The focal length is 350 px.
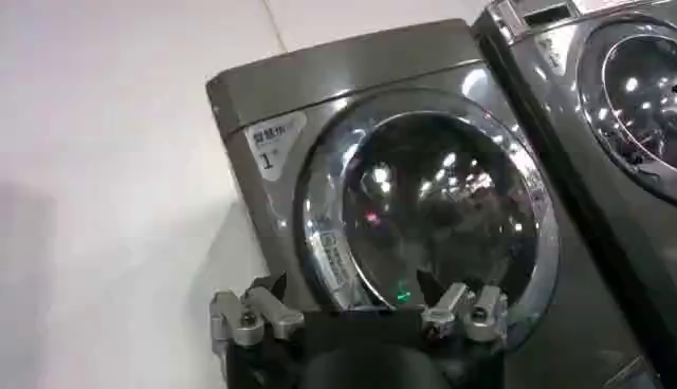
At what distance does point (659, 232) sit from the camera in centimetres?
80.1

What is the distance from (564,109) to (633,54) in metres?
0.296

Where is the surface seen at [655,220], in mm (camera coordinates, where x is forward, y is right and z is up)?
(811, 738, -50)

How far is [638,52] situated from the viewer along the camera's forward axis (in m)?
0.958

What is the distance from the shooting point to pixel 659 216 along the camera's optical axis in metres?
0.815

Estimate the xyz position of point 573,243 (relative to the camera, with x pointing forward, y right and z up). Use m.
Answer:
(0.740, 0.500, -0.095)

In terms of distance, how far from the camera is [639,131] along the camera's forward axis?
899 mm

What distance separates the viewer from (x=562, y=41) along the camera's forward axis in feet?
3.023

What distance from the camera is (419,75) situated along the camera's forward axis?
794 mm

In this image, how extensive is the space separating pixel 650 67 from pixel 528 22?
1.206ft

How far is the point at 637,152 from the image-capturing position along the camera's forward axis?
866 mm

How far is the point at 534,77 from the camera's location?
2.934ft

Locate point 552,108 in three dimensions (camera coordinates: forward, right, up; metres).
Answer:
(0.884, 0.544, 0.231)

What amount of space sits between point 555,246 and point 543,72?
480 millimetres

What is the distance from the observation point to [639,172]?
84.7 cm
